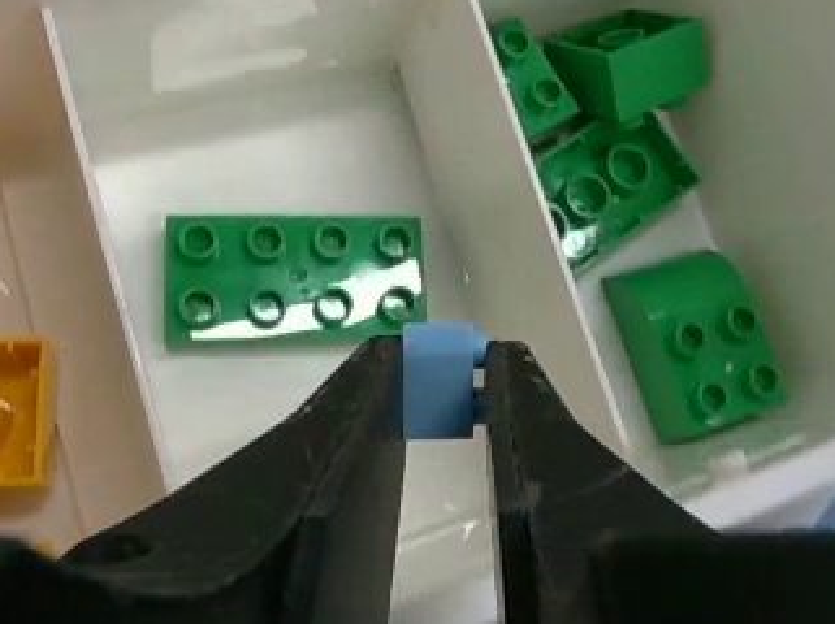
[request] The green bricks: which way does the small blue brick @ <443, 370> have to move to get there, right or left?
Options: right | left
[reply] right
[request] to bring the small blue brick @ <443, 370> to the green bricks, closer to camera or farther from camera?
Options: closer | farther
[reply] farther
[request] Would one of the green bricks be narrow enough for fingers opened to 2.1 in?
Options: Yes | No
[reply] Yes
